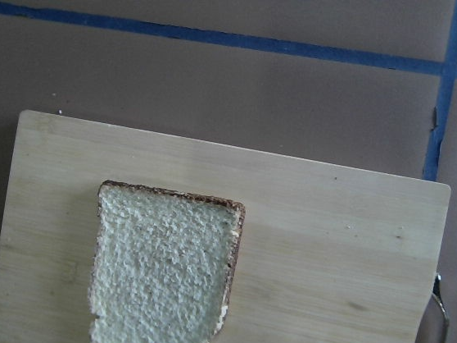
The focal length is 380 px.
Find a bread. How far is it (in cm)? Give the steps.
Pixel: (165, 258)
Edge pixels: (93, 273), (229, 294)
Apparent size = √((229 - 93)² + (294 - 273)²) = 138 px
Physical size ≈ 10.8 cm
Depth = focal length × physical size / apparent size = 380 × 10.8 / 138 = 29.7 cm
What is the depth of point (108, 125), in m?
0.303
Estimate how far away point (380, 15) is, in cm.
29.3
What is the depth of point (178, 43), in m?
0.307
